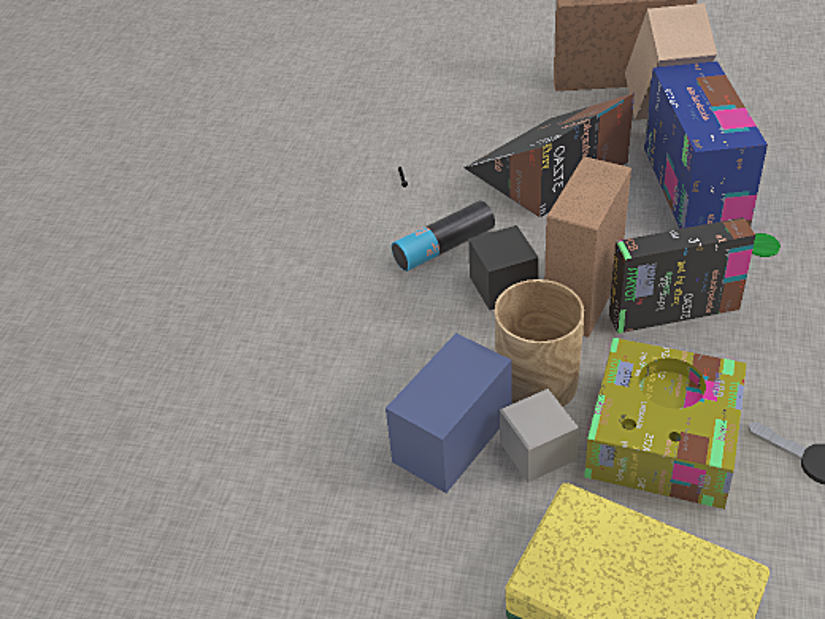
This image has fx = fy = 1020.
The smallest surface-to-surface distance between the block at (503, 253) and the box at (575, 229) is 12 millimetres.
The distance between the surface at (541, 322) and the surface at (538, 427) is 80 millimetres.
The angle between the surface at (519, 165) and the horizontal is 90 degrees.
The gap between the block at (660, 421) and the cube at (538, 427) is 6 millimetres.
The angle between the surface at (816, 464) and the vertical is 89 degrees.
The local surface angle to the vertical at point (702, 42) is 62 degrees.
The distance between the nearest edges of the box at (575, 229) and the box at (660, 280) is 5 millimetres.
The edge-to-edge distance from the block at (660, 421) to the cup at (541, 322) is 15 millimetres.
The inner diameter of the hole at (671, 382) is 35 millimetres.
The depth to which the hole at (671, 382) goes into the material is 11 millimetres.
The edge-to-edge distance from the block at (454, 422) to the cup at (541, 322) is 5 millimetres.
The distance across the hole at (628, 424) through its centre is 8 millimetres.
